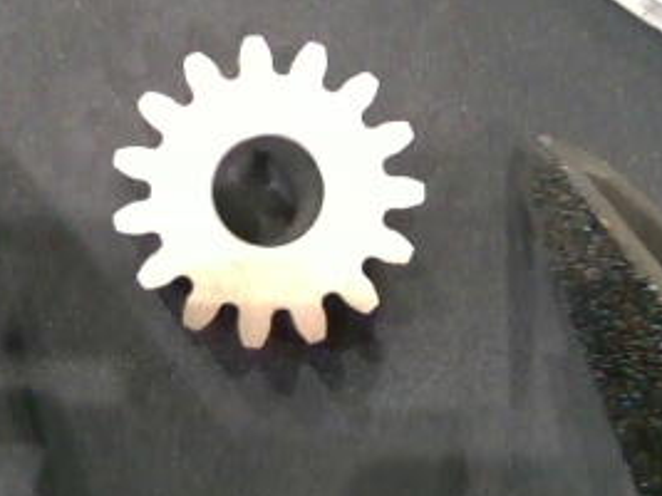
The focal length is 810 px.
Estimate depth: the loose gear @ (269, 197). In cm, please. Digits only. 13.4
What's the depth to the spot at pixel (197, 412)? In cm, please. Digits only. 13.4
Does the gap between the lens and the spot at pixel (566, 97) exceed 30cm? no
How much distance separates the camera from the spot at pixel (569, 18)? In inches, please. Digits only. 5.8
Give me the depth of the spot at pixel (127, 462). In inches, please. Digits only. 5.2
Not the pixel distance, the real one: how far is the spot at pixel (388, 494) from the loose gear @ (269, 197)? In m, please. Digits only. 0.053
